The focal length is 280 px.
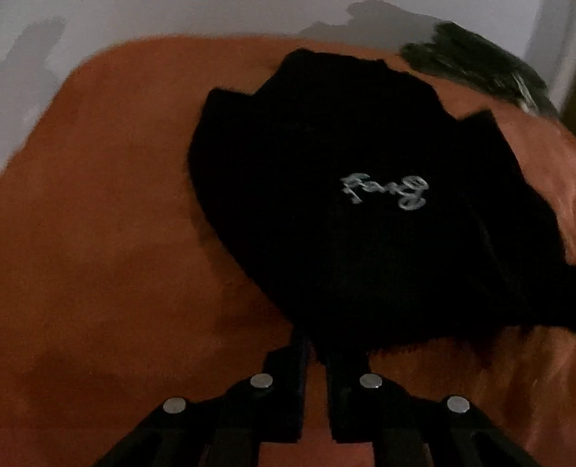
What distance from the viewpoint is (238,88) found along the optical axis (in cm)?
35.4

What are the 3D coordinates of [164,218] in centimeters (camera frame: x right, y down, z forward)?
(-8.9, -1.2, 19.1)

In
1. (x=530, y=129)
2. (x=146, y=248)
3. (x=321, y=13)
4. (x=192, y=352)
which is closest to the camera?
(x=192, y=352)

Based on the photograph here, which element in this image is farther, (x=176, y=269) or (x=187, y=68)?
(x=187, y=68)

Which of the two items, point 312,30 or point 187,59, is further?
point 312,30

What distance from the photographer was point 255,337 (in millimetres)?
135

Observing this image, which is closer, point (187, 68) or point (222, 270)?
point (222, 270)

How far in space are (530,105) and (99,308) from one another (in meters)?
0.924

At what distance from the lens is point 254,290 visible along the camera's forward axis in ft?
0.503

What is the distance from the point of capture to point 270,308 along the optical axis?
146mm

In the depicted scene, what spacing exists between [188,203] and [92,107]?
0.383 m

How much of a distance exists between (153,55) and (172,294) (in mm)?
663

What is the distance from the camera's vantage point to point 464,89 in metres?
0.464

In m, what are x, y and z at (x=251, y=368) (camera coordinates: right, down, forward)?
(-0.018, 0.064, 0.124)

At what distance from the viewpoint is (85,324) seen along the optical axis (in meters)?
0.135

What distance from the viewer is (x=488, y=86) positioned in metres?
0.531

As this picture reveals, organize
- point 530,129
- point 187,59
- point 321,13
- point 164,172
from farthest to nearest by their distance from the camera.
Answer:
1. point 321,13
2. point 187,59
3. point 530,129
4. point 164,172

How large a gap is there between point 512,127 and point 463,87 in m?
0.177

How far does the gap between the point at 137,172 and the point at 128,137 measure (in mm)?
86

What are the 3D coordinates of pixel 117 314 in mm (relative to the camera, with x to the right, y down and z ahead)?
(-102, 45, 141)

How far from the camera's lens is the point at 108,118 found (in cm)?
33.0

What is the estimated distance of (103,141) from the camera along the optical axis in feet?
0.922

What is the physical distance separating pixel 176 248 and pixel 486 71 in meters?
0.837
